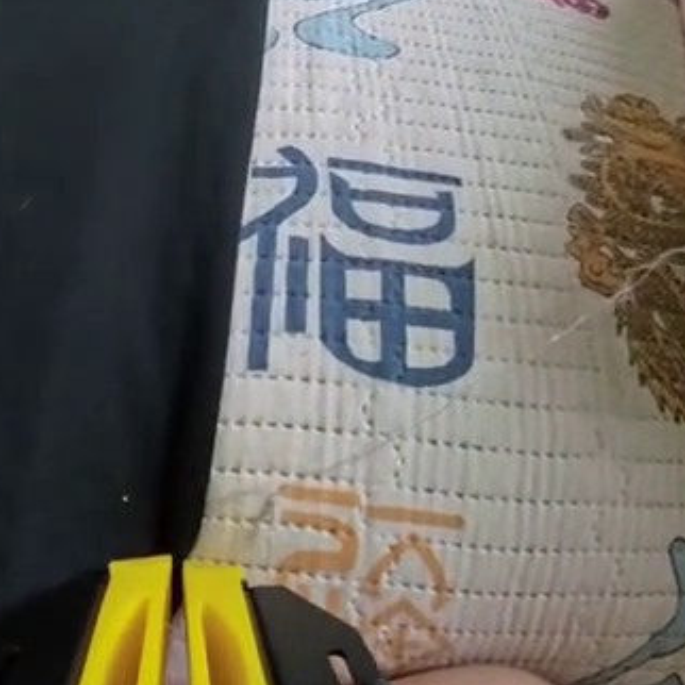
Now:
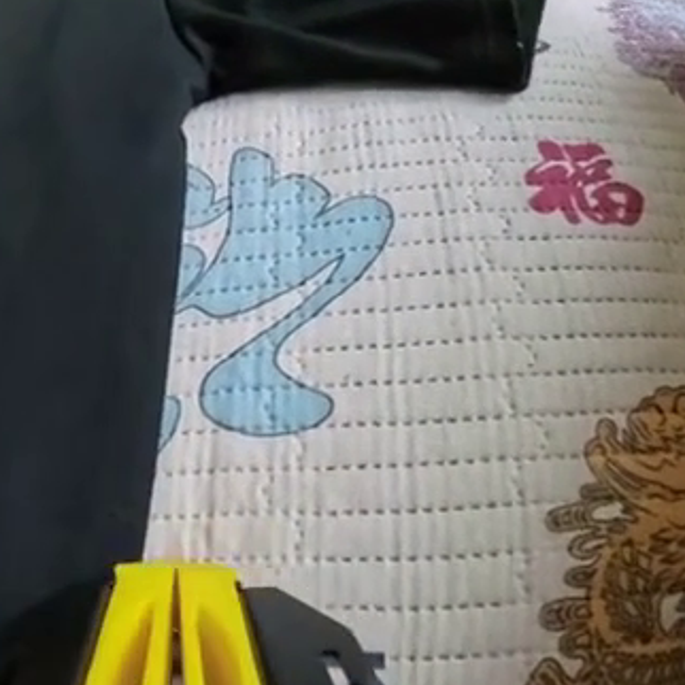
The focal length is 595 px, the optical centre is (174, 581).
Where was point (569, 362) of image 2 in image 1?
[563, 65]
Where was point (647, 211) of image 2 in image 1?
[613, 15]
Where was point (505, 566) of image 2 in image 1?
[537, 148]
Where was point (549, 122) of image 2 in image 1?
out of view
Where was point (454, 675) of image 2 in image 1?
[514, 199]
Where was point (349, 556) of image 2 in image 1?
[424, 122]
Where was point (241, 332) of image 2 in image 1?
[324, 7]
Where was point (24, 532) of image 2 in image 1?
[155, 70]
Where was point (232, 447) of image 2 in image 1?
[325, 58]
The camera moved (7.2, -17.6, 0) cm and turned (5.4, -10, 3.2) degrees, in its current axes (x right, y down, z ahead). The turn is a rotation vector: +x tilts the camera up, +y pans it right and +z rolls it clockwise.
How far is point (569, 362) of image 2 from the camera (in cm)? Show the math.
Match in image 1: (563, 65)
Lens distortion: too large to triangulate
Depth by eye ≈ 18.2 cm
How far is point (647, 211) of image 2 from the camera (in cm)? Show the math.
Match in image 1: (613, 15)
Lens distortion: too large to triangulate
Depth by eye ≈ 17.9 cm
